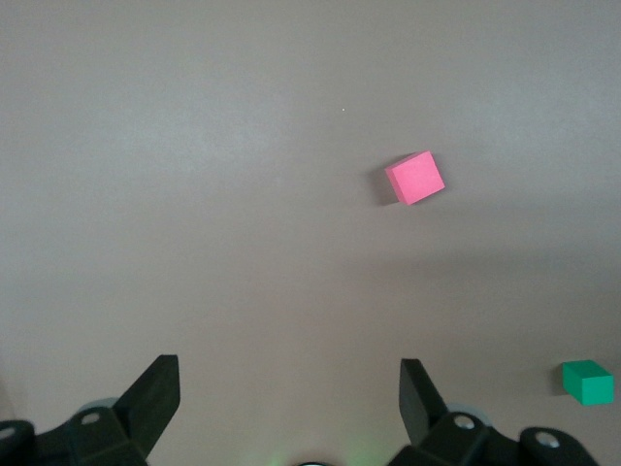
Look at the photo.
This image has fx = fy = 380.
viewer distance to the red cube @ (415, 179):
0.544 meters.
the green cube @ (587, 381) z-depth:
0.603 meters.
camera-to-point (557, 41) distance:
0.559 meters.
